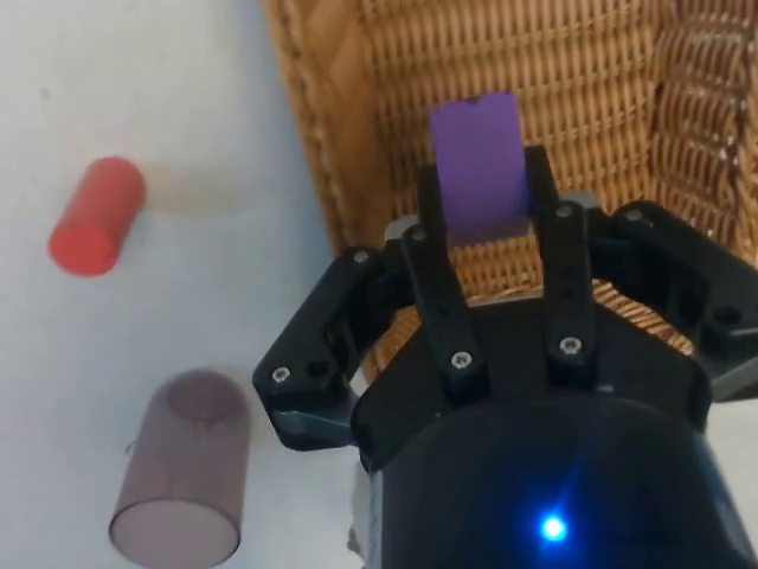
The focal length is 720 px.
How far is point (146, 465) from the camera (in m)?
0.393
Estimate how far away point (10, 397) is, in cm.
46.1
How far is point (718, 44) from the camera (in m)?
0.296
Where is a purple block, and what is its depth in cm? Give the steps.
Position in the image: (480, 171)
Edge pixels: (439, 174), (524, 162)
Size in pixels = sqrt((524 - 439)^2 + (174 - 162)^2) = 86 px
Real size ≈ 2.5 cm
Distance = focal length * real size / size in pixels = 720 * 2.5 / 86 = 20.9 cm
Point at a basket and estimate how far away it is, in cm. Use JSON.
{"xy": [635, 91], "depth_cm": 34.1}
